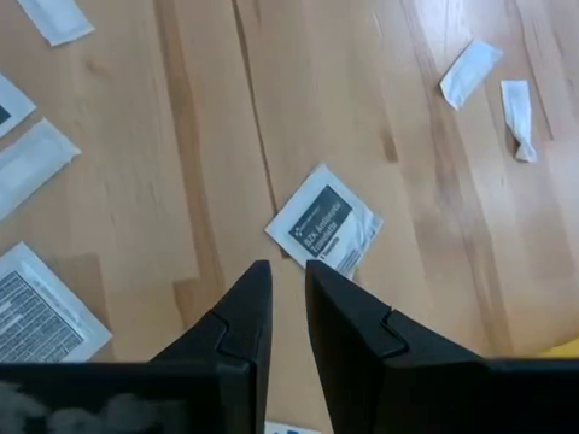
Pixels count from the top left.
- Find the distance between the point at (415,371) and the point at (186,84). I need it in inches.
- 7.2 inches
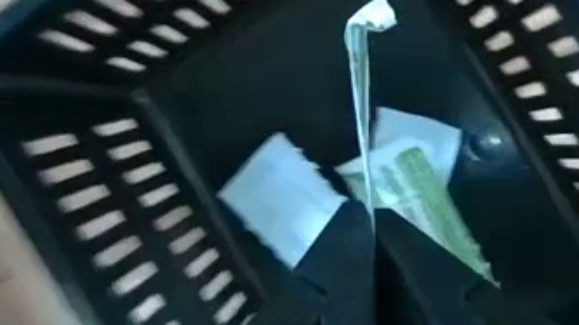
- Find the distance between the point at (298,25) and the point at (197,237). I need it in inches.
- 2.5 inches
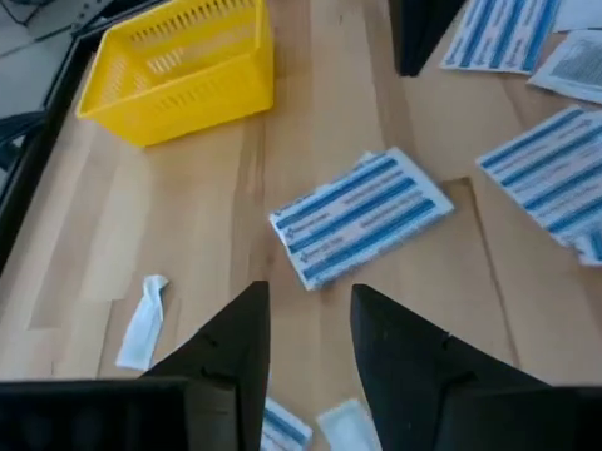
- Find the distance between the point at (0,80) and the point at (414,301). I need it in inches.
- 125.4 inches
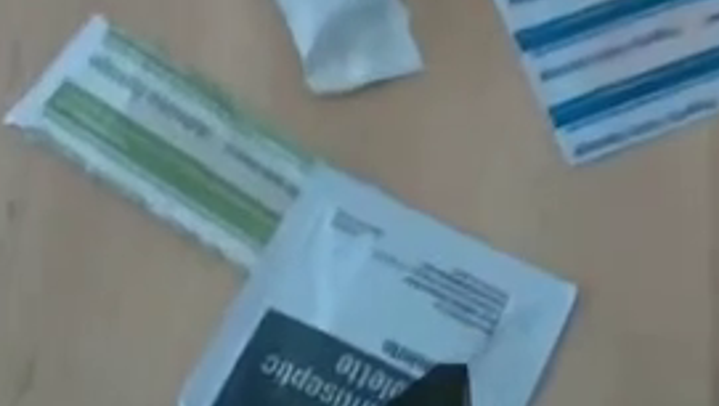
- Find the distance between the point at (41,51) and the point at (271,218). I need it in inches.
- 2.0 inches
